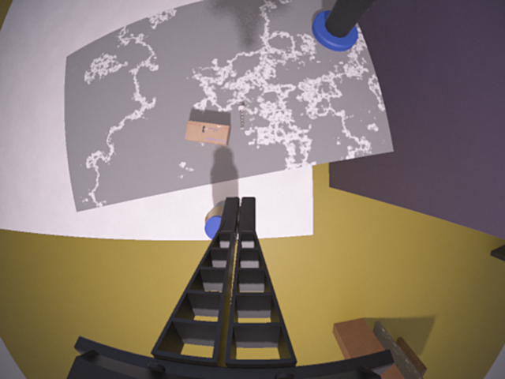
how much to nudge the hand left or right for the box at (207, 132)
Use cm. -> 6.3 cm left
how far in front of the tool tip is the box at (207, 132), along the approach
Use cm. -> 21.2 cm
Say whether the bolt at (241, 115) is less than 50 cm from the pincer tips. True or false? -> True
